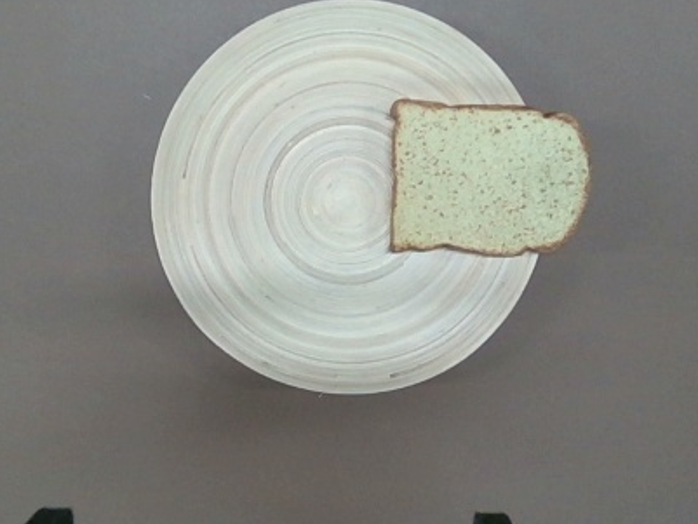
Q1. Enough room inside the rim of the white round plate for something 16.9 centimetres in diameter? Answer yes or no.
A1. Yes

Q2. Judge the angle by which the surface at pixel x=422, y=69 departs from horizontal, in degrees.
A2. Approximately 17°

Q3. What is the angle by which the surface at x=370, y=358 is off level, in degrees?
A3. Approximately 22°

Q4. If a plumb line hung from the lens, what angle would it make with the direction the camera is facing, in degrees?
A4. Approximately 11°

